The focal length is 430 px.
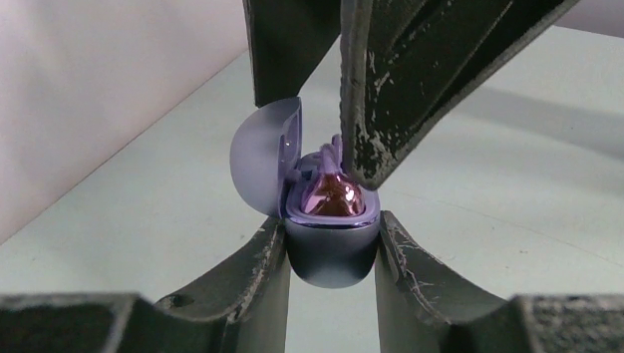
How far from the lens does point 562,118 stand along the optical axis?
1.762 feet

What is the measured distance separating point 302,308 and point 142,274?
1.450 feet

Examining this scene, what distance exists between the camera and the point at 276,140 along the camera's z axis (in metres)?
0.117

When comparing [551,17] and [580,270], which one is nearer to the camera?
[551,17]

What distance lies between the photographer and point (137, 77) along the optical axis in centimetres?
60.1

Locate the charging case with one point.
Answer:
(330, 266)

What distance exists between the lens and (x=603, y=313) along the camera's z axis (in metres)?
0.032

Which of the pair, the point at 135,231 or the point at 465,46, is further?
the point at 135,231

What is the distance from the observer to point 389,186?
50.0cm

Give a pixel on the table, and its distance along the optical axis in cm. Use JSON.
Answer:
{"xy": [614, 156], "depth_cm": 48.4}

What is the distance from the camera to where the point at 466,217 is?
0.457m

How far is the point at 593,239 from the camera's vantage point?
0.417 meters

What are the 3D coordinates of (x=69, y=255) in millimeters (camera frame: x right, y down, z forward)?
(-269, 88, 497)

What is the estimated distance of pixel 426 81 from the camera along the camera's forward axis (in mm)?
111

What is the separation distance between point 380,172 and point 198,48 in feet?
2.026

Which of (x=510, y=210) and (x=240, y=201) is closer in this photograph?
(x=510, y=210)

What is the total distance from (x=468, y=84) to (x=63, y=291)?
48.7cm

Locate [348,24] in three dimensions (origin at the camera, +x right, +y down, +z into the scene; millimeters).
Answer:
(9, -36, 101)

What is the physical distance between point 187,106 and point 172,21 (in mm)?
122
